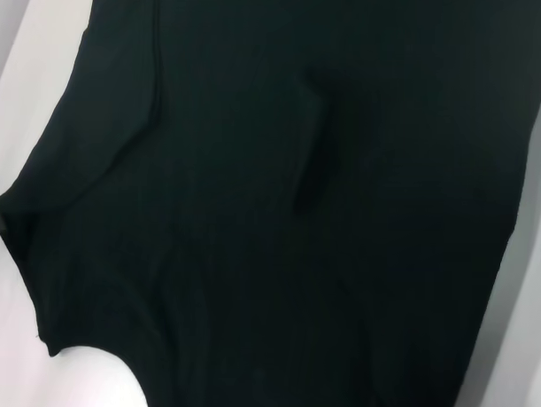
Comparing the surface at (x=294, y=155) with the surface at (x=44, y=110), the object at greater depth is the surface at (x=44, y=110).
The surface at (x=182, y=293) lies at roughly 342 millimeters from the camera.
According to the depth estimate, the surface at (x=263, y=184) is 314 millimeters from the camera.
